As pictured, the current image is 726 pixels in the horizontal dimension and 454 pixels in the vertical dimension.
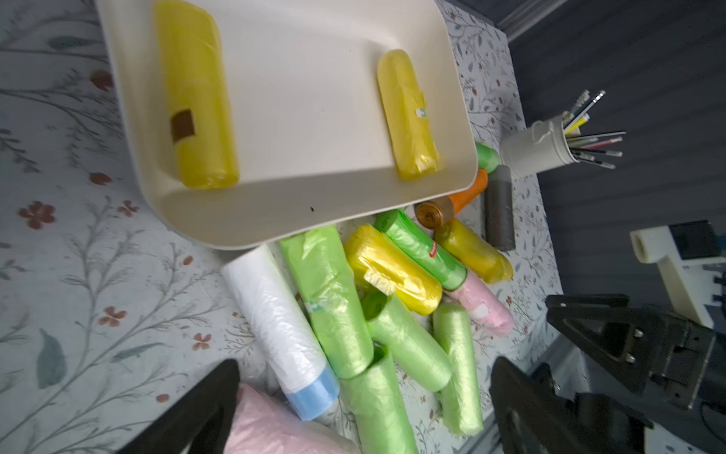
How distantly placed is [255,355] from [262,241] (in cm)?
12.0

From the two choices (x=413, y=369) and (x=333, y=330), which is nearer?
(x=333, y=330)

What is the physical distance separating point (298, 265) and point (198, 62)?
17.3 cm

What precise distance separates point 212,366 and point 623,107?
0.824 meters

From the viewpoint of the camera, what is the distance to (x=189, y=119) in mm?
192

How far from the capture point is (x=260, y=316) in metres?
0.205

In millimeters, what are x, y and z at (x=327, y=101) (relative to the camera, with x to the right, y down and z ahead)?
(-42, -143, 310)

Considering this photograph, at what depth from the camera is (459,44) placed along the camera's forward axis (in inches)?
20.19

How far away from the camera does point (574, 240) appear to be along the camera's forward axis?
0.636 metres

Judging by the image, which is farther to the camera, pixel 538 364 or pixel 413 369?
pixel 538 364

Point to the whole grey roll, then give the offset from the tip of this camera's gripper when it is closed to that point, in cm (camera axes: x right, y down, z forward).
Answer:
[498, 208], offset (24.2, -8.1, 35.7)

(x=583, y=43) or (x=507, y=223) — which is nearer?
(x=507, y=223)

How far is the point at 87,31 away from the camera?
0.198m

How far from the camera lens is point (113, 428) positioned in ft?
0.586

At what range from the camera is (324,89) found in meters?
0.310

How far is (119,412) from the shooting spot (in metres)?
0.181

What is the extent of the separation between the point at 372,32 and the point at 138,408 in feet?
1.522

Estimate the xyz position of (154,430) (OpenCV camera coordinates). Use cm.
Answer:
(-5.2, 4.8, 6.3)
